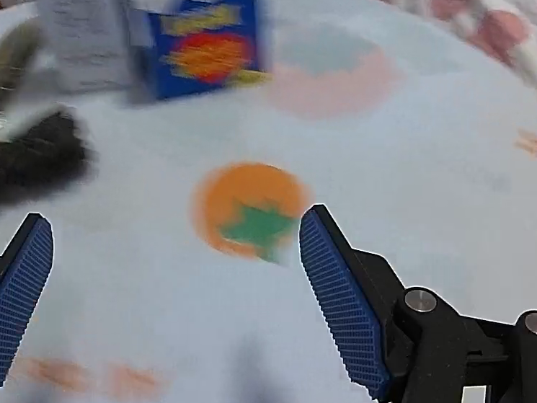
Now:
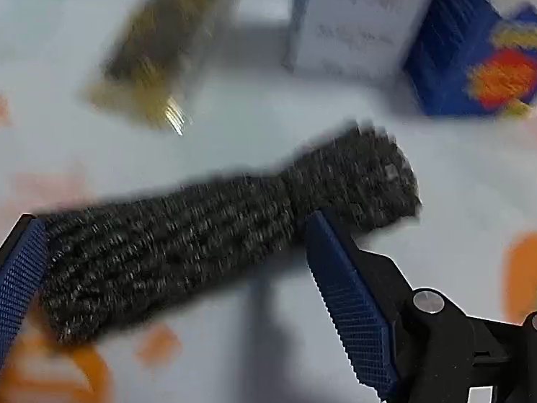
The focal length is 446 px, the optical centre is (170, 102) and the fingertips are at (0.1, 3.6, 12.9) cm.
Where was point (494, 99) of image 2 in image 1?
[213, 74]
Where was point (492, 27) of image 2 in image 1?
[159, 22]
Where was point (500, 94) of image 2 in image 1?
[216, 69]
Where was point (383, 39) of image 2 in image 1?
[110, 55]
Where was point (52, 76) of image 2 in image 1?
out of view
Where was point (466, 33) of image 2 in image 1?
[147, 33]
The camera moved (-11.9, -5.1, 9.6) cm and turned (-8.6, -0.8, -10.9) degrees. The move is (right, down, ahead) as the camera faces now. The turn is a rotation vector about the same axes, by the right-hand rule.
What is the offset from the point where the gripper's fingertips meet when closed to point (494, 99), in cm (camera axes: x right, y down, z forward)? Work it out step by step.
Match in image 1: (213, 74)
Lens distortion: too large to triangulate
Depth by eye ≈ 17.2 cm
Right of the camera ≈ 15.5 cm
Down from the camera ≈ -0.1 cm
Offset = (right, down, depth) - fingertips = (15.5, -0.1, 17.2) - (0.1, 3.6, 12.9) = (15.4, -3.7, 4.3) cm
Would the fingertips close on that exact spot? no
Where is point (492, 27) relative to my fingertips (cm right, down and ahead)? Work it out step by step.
Match in image 1: (159, 22)
Lens distortion: too large to triangulate
Depth by eye ≈ 14.1 cm
Right of the camera ≈ 12.8 cm
Down from the camera ≈ -3.0 cm
Offset = (right, down, depth) - fingertips = (12.8, -3.0, 14.1) - (0.1, 3.6, 12.9) = (12.7, -6.6, 1.2) cm
Would the fingertips close on that exact spot? no
